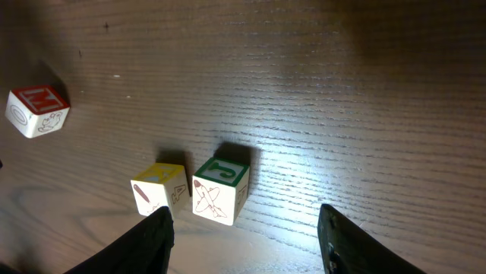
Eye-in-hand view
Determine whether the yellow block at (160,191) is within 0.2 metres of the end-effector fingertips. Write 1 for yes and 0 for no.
1
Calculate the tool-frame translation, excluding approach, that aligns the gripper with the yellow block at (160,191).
0.056 metres left; 0.035 metres down
